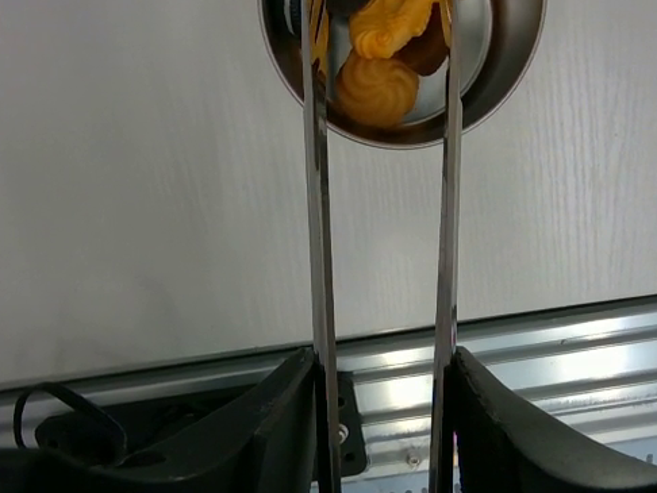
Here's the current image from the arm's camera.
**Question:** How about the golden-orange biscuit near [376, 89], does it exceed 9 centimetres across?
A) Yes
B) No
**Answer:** B) No

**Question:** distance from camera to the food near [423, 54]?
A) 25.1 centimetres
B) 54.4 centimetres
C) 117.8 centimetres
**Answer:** A) 25.1 centimetres

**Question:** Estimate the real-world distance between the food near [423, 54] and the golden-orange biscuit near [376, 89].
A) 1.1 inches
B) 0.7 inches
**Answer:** A) 1.1 inches

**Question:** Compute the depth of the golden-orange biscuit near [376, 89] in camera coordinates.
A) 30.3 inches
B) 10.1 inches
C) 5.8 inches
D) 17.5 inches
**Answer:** B) 10.1 inches

